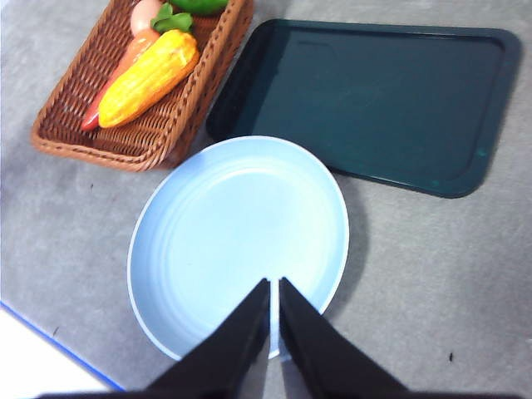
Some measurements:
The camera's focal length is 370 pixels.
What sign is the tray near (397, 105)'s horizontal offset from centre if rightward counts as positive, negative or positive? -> positive
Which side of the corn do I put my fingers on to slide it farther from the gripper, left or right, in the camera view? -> right
